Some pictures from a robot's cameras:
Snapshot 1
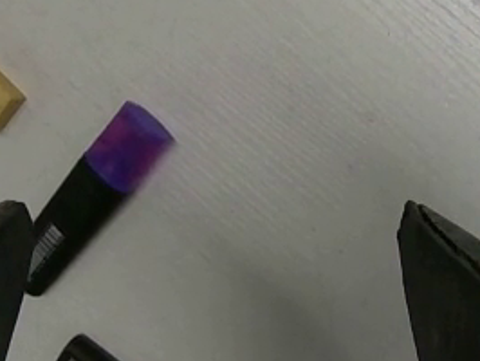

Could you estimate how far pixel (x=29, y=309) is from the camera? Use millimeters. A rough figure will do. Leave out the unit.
351
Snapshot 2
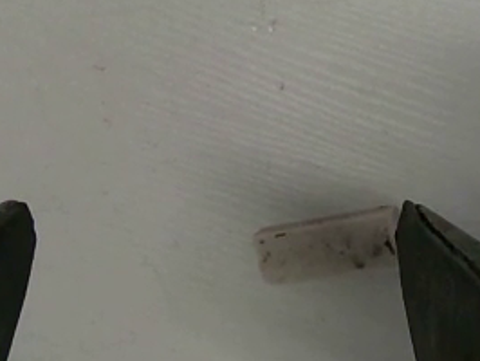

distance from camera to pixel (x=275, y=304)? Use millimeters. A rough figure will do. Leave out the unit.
283
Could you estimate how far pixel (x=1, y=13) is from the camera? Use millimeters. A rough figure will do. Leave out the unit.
296
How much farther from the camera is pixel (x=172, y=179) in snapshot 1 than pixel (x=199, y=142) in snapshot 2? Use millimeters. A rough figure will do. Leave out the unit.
42
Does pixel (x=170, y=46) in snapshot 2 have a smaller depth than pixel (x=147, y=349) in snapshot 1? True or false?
True
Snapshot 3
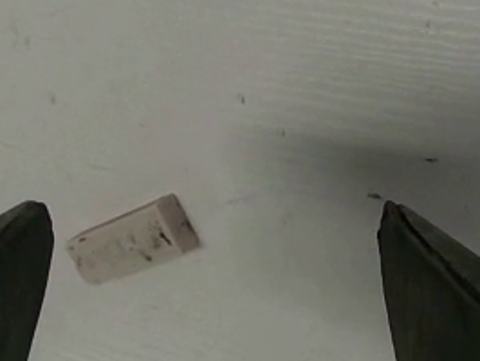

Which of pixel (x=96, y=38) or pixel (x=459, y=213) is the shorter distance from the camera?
pixel (x=459, y=213)
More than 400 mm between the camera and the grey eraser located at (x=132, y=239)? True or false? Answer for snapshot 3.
False
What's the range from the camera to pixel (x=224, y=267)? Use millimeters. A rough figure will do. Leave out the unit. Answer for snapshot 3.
258
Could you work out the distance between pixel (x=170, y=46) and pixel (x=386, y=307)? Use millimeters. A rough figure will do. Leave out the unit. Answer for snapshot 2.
129
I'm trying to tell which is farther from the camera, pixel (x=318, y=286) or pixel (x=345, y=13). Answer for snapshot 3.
pixel (x=318, y=286)
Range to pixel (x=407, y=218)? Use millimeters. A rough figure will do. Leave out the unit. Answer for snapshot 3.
131
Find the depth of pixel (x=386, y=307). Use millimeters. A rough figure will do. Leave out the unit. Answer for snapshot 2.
266
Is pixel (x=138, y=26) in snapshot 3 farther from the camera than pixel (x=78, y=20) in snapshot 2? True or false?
False
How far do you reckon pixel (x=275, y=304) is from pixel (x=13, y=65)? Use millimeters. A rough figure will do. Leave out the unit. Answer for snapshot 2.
149
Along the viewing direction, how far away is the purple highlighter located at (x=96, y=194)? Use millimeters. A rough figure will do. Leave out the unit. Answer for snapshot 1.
315
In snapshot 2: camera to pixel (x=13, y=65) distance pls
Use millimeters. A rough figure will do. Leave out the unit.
301
